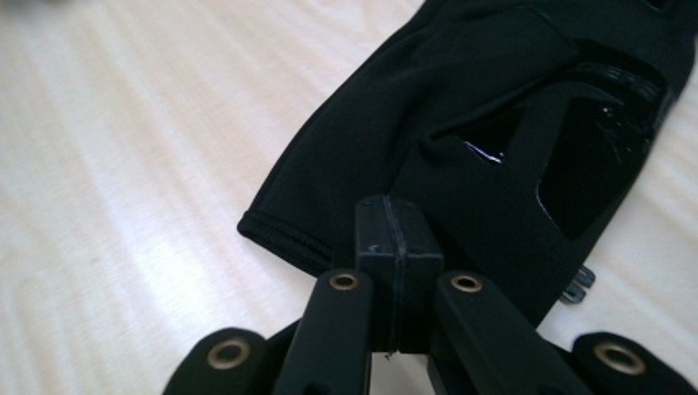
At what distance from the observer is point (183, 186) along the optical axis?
0.139 m

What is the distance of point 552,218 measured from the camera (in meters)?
0.097

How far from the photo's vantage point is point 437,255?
0.241ft

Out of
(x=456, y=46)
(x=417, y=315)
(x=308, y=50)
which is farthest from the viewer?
(x=308, y=50)

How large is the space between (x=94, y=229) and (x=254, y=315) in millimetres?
75

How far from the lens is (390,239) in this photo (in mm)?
80

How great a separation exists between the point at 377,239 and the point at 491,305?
27 mm

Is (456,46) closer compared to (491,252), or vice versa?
(491,252)

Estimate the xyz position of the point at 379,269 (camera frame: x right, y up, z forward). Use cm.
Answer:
(0.7, -1.5, 7.5)

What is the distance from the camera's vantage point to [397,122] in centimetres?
11.6

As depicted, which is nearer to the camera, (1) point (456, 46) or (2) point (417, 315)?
(2) point (417, 315)

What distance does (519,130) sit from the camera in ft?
0.364

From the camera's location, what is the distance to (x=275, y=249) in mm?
104

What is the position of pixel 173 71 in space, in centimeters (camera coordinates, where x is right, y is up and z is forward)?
(-7.9, 5.8, 16.2)

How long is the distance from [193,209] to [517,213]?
0.365 feet

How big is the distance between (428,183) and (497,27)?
0.255 feet

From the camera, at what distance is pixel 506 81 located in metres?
0.121

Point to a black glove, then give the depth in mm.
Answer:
[460,140], 111 mm
